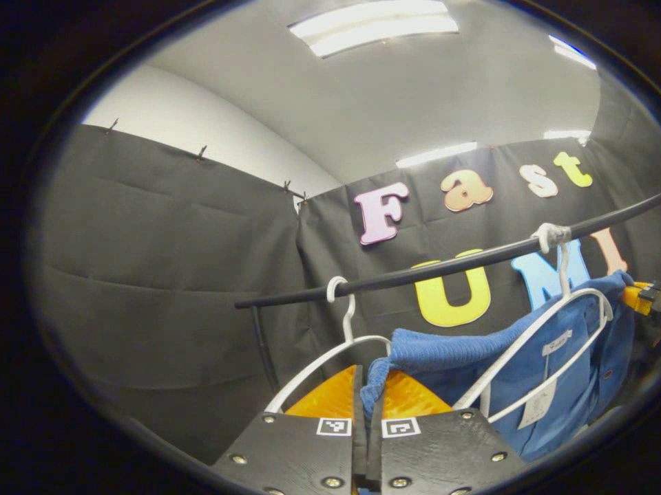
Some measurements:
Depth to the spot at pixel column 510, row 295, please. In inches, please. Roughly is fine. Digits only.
23
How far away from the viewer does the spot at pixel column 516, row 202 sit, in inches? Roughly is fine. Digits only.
31
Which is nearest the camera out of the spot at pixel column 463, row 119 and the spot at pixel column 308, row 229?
spot at pixel column 308, row 229
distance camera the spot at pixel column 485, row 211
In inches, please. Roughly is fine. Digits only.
33
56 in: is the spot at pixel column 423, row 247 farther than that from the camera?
Nope
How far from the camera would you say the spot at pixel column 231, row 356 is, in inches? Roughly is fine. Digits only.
25
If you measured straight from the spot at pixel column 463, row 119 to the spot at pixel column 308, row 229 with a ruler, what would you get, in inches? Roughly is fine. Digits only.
94
